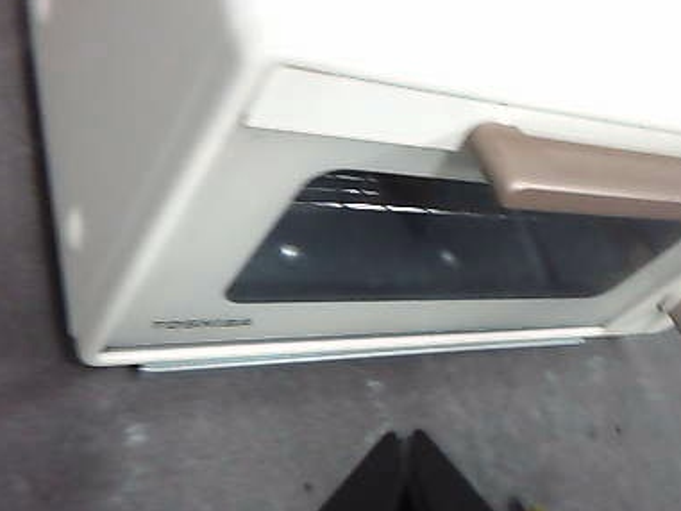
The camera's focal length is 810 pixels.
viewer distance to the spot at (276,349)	364 millimetres.
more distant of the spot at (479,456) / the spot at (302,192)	The spot at (479,456).
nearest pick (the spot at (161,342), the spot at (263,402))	The spot at (161,342).
